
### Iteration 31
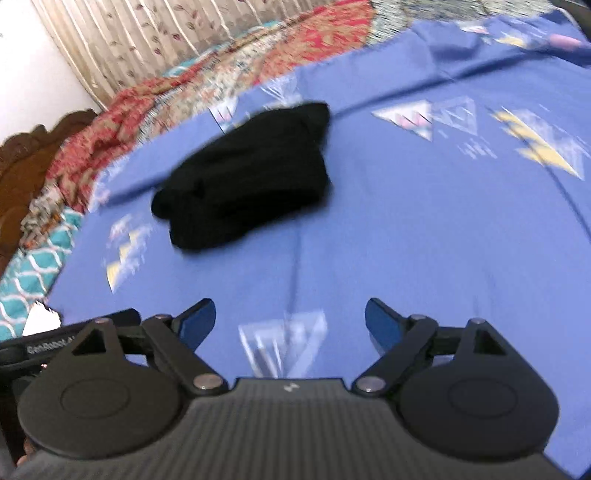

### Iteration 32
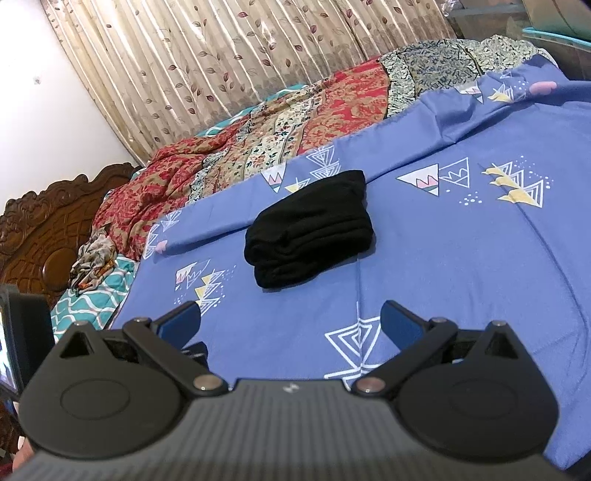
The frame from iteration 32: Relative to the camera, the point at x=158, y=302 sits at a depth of 24 in.
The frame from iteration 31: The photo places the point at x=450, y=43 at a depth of 13 in.
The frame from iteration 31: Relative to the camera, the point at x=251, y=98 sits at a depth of 19 in.
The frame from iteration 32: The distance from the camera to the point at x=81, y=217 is 41 in.
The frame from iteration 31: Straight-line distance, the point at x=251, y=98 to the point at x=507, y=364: 22 in.
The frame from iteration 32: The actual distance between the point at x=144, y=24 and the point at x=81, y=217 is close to 42 in.
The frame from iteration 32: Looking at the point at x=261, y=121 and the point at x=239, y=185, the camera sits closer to the point at x=239, y=185.
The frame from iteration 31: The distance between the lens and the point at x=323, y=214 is 10 in.
